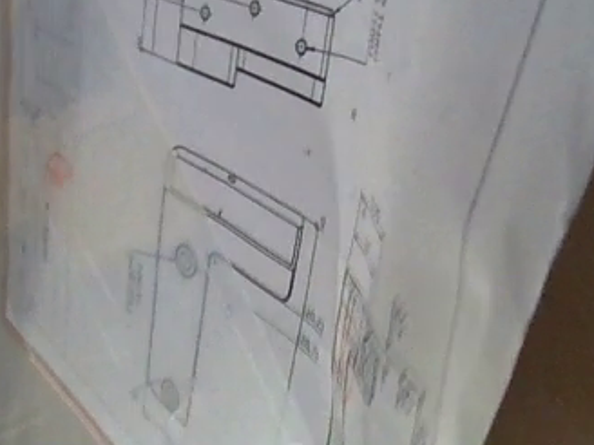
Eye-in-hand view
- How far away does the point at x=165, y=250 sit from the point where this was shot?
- ~0.177 meters.
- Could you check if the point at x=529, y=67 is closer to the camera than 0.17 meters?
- Yes.
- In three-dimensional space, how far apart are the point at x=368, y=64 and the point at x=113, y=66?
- ~0.087 meters.
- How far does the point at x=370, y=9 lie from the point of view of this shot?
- ~0.116 meters.
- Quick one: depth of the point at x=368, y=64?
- ~0.118 meters.
